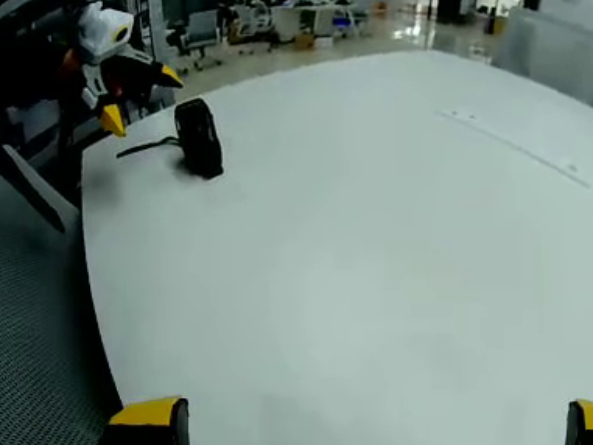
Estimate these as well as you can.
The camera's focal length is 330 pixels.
Is it the case that the spot at (x=529, y=165) lies farther from the camera than the spot at (x=266, y=269)? Yes or no?
Yes
Is the spot at (x=363, y=353) less than 10 centimetres away from where the picture was taken? Yes or no?
No
How far from the camera would you say the spot at (x=487, y=198) is (cm)? A rough figure will do. Digits only.
31
Is the camera more than 70 centimetres away from the spot at (x=151, y=277)? Yes or no?
No
Estimate how far from the lens the spot at (x=557, y=122) is. Use cm. A rough figure will do. Digits only.
46
Along the viewing direction, how far away is the spot at (x=361, y=22) (cm)? A rough figure will do. Digits only.
428
Distance of the spot at (x=266, y=269) relative to the spot at (x=363, y=353) (cm)? A rough figure will do. Digits only.
11
